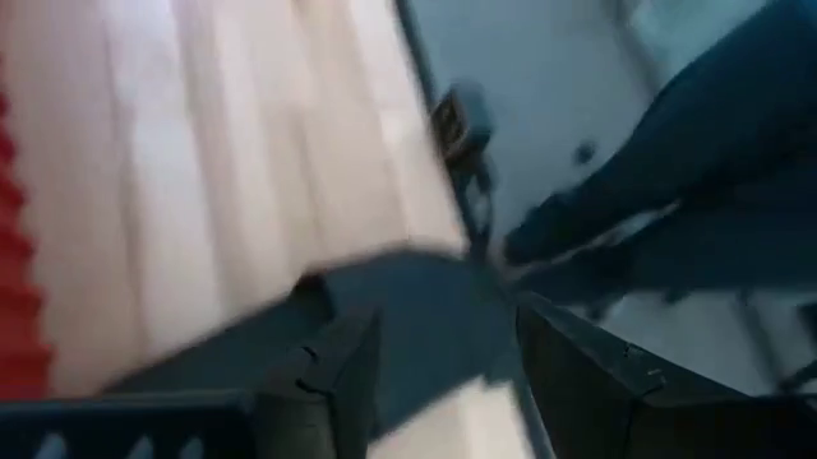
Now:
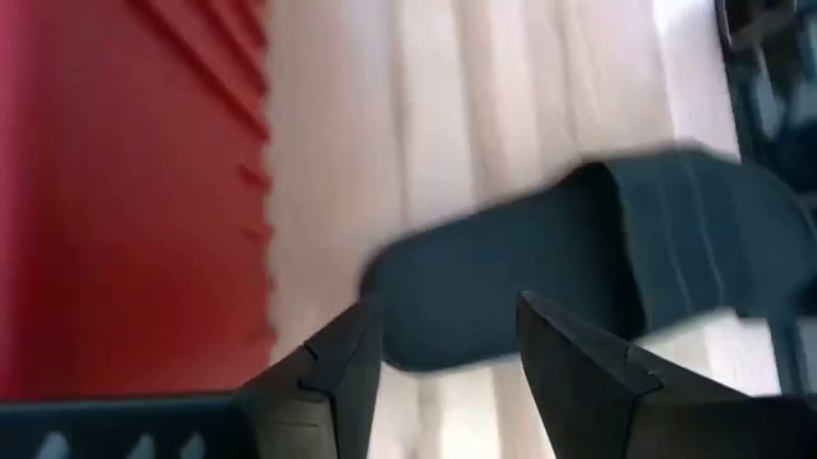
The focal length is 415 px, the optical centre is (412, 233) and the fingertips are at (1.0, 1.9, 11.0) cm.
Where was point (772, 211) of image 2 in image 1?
[485, 291]
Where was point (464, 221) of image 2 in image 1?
[222, 334]
